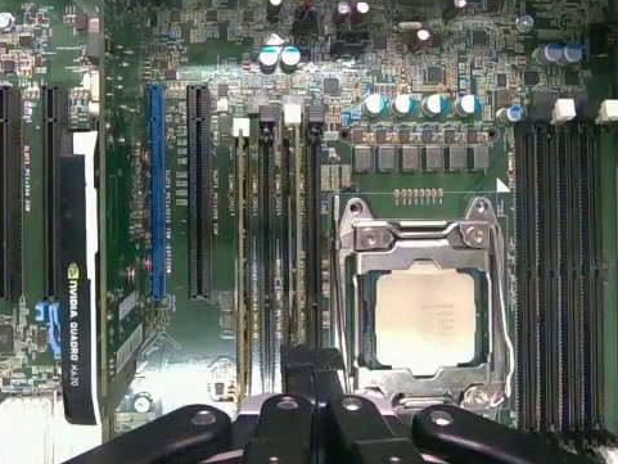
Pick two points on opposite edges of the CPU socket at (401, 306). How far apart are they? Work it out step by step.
Actual span ~ 7.4 cm
Opposite edges: (337, 308), (505, 305)
Span in the image = sqrt((505 - 337)**2 + (308 - 305)**2) = 168 px
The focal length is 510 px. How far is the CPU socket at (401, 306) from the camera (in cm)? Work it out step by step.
Distance from the camera = focal length * actual span / span in the image = 510 * 7.4 / 168 = 22.5 cm
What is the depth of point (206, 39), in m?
0.222
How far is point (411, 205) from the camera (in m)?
0.224
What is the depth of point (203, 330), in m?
0.220
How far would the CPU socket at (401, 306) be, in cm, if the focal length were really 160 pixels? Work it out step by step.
Distance from the camera = focal length * actual span / span in the image = 160 * 7.4 / 168 = 7.0 cm
